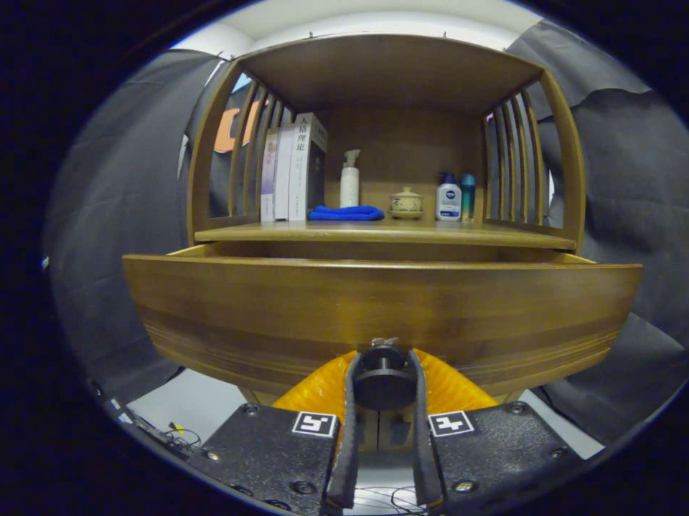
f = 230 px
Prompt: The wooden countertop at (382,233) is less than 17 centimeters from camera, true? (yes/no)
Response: no

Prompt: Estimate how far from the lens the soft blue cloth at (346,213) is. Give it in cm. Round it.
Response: Roughly 44 centimeters from the viewpoint.

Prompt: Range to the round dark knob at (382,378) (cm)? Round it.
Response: Approximately 9 centimeters.

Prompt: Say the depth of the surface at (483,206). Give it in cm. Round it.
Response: 51 centimeters, roughly.

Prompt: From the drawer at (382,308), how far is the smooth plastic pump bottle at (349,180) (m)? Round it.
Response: Estimated: 0.45 meters.

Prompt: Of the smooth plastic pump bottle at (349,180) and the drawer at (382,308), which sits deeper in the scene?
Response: The smooth plastic pump bottle is farther.

